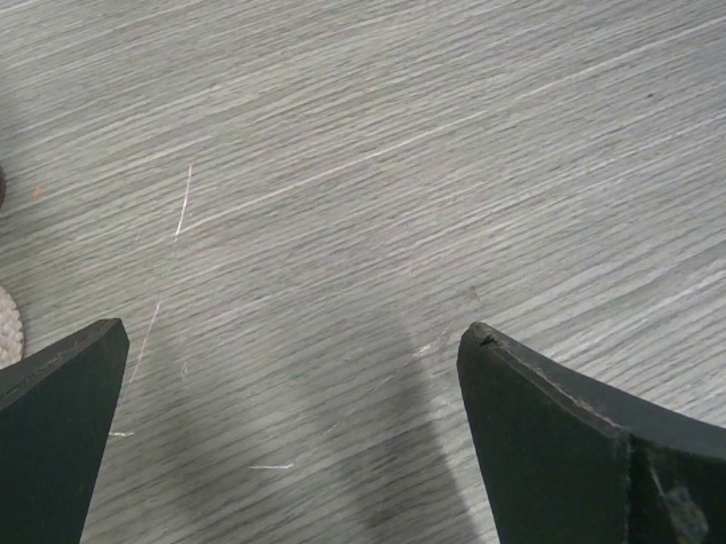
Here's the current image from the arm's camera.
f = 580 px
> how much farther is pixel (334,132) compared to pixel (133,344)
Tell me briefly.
35 mm, approximately.
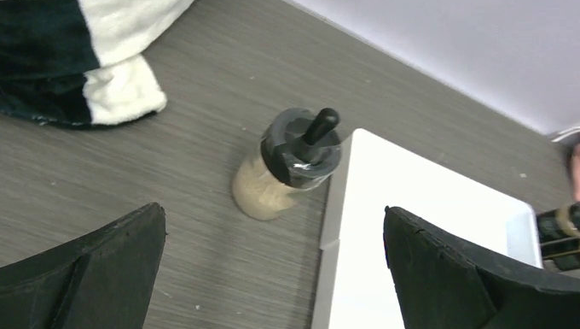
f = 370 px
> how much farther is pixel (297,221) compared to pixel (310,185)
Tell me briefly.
84 mm, approximately.
